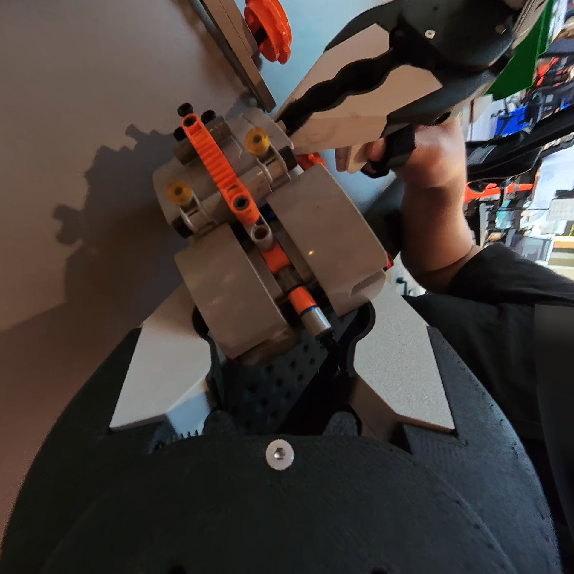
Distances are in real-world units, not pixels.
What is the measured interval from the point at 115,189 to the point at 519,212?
464.9 cm

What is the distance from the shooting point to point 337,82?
0.490 ft

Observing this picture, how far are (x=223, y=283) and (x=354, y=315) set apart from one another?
25.2 cm

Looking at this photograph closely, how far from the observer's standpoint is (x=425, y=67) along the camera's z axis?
152mm

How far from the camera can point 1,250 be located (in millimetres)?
106

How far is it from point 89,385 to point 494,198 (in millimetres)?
4120

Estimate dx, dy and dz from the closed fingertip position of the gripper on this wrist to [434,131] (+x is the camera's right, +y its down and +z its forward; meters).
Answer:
(0.123, -0.115, 0.047)

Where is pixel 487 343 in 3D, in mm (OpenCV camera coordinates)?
(223, 63, 268)

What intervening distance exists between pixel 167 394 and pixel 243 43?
0.21m

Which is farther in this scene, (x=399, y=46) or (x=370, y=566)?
(x=399, y=46)

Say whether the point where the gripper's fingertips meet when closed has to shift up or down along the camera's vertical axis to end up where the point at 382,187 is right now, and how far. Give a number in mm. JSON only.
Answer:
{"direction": "up", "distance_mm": 131}

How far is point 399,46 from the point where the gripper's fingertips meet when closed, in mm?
162

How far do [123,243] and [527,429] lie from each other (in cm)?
34.5

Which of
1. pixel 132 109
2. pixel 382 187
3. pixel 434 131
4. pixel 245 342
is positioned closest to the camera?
pixel 245 342

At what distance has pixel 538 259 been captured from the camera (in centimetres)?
432.1

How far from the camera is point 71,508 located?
46 millimetres

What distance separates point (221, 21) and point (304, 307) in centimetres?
18.4

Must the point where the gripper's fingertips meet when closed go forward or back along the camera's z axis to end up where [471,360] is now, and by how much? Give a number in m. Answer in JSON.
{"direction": "forward", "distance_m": 0.108}

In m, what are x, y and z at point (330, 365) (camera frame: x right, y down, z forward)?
(0.054, 0.098, 0.299)

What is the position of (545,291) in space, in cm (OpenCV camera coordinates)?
(31.2, 0.6, 29.1)

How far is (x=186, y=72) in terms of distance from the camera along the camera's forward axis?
0.478ft

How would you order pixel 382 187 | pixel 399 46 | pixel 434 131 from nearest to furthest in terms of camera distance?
pixel 399 46 → pixel 434 131 → pixel 382 187

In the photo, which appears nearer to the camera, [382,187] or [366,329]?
[366,329]

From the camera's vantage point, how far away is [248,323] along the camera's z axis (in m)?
0.08

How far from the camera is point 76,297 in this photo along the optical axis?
0.418ft

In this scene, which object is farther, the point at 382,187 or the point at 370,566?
the point at 382,187

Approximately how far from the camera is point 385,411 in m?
0.06
